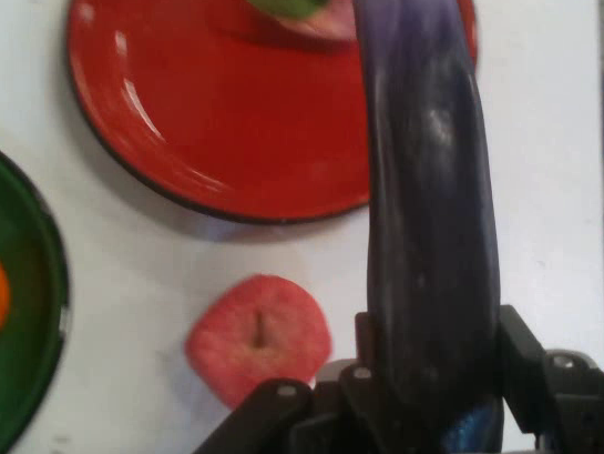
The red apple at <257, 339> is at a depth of 31.9 cm.
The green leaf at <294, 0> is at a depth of 42.1 cm.
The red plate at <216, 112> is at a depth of 40.7 cm.
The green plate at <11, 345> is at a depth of 36.2 cm.
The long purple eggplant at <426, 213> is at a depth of 16.2 cm.
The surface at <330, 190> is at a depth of 38.6 cm.
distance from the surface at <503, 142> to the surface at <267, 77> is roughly 15.5 cm
